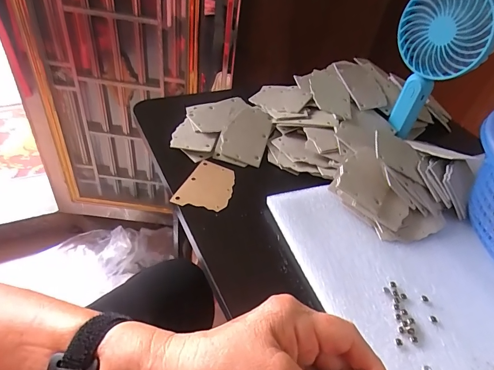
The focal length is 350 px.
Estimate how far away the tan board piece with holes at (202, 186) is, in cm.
39.7
